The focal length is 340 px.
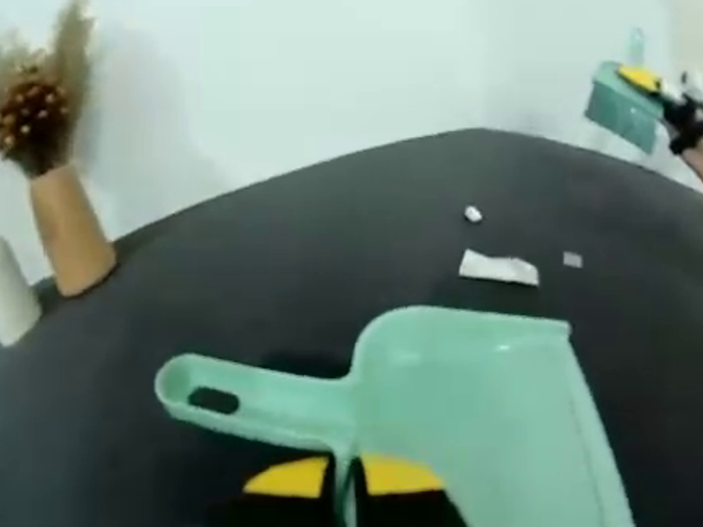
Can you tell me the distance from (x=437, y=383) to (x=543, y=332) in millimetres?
65

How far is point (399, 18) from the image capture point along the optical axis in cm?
57.5

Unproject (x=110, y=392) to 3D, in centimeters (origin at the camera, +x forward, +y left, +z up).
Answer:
(16.9, 15.8, -8.0)

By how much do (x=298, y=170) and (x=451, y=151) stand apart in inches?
10.91

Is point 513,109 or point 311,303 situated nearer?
point 311,303

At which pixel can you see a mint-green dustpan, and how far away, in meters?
(500, 421), 0.121 meters

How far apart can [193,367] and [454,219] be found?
0.882 ft

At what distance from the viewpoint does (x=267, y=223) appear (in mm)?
364

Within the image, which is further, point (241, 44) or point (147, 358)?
point (241, 44)

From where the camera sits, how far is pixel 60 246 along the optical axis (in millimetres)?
265

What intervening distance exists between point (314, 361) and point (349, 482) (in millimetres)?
91

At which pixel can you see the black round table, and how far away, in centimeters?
(217, 291), 25.7 centimeters

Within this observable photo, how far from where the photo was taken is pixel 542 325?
0.496 ft

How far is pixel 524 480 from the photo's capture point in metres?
0.097

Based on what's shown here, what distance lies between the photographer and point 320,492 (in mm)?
78

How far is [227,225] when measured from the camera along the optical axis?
380 mm

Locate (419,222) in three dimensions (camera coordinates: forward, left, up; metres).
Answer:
(0.321, -0.065, 0.040)

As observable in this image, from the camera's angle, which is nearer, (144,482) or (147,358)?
(144,482)

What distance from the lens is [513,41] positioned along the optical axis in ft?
2.151
